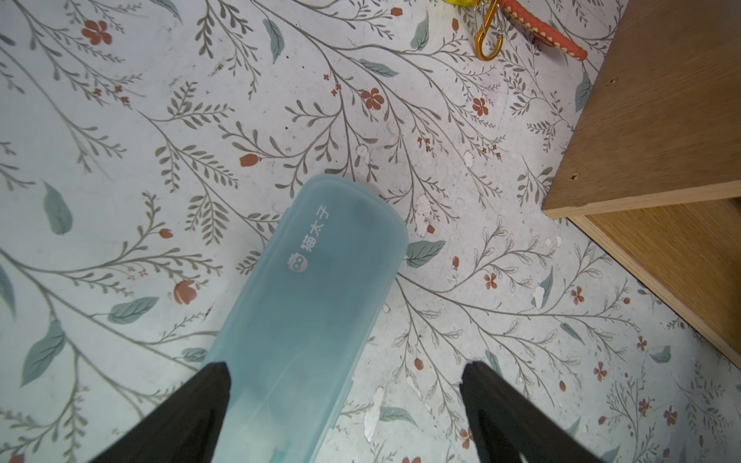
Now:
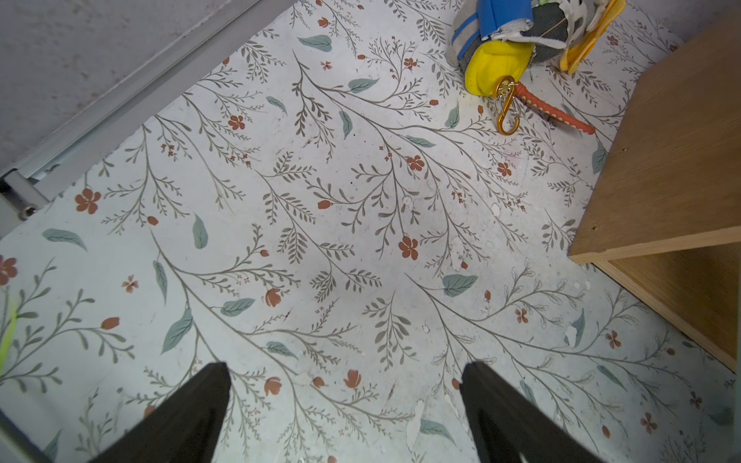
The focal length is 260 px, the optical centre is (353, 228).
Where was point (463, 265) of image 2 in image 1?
[430, 229]
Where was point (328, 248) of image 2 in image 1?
[258, 220]
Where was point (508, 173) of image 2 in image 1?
[485, 111]
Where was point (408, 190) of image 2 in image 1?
[364, 136]
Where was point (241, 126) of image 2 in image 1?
[106, 39]
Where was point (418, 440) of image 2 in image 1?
[378, 429]
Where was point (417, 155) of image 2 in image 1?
[374, 88]
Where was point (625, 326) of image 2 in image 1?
[589, 281]
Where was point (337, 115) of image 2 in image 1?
[260, 25]
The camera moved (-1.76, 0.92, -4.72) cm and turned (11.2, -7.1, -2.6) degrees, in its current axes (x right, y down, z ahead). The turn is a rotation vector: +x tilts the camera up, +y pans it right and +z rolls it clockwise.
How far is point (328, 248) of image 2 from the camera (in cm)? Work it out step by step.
Same point in image 1: (258, 220)
Lens distortion: small
With the camera's turn undone = (258, 220) rotated by (-11.2, 7.1, 2.6) degrees = (292, 267)
Parallax in x = 292 - 328 = -36 px
Pixels from centre = 292 - 353 = -61 px
Depth = (focal length * move right - pixels from centre * move ahead) / parallax = (260 * (-1.76) - (-61) * (-4.72)) / (-36) = (-457.6 - 287.92) / (-36) = -745.52 / (-36) = 20.7 cm
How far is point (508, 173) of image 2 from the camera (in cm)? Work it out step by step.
Same point in image 1: (485, 111)
Lens distortion: small
With the camera's turn undone = (485, 111) rotated by (-11.2, 7.1, 2.6) degrees = (522, 168)
Parallax in x = 522 - 508 = 14 px
Pixels from centre = 522 - 353 = 169 px
Depth = (focal length * move right - pixels from centre * move ahead) / parallax = (260 * (-1.76) - 169 * (-4.72)) / 14 = (-457.6 - (-797.68)) / 14 = 340.08 / 14 = 24.3 cm
